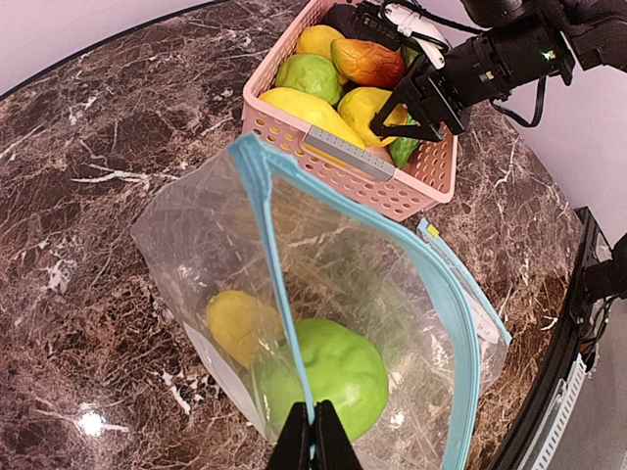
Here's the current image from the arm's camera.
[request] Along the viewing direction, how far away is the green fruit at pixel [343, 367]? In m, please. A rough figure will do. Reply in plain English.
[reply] Seen from the camera, the green fruit at pixel [343, 367] lies at a depth of 0.16 m.
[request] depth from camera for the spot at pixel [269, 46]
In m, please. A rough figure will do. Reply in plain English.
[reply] The depth at the spot at pixel [269, 46] is 0.40 m.
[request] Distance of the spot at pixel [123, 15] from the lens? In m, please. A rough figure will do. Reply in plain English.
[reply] Along the camera's viewing axis, the spot at pixel [123, 15] is 0.34 m out.
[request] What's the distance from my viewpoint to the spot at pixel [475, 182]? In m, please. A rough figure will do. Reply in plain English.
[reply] From where the picture was taken, the spot at pixel [475, 182] is about 0.43 m away.
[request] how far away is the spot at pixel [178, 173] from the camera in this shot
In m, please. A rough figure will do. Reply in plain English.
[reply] In this image, the depth of the spot at pixel [178, 173] is roughly 0.30 m.
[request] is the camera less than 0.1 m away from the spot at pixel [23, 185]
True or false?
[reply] false
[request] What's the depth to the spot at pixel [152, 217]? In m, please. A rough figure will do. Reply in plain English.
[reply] From the viewpoint of this photo, the spot at pixel [152, 217] is 0.28 m away.
